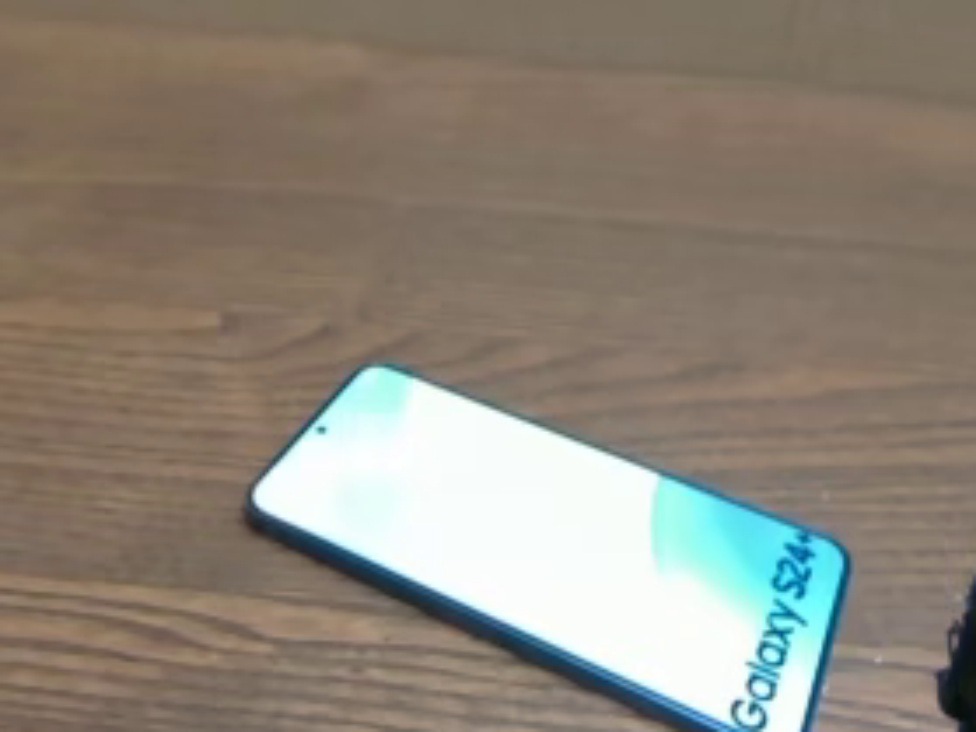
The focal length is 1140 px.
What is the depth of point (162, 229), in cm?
45.1
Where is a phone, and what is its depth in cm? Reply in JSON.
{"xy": [662, 590], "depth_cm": 30.1}
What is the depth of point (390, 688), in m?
0.279
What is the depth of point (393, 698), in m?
0.277
